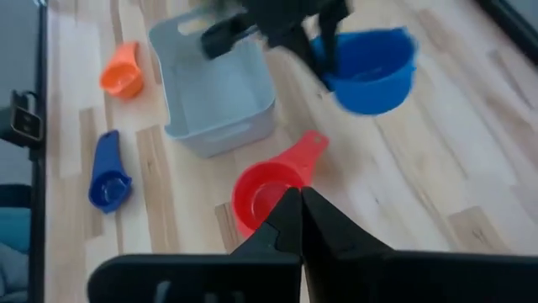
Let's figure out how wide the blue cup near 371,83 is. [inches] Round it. 3 inches.
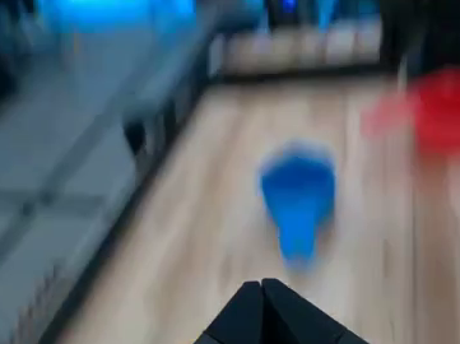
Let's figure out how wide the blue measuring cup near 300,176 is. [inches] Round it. 3 inches.
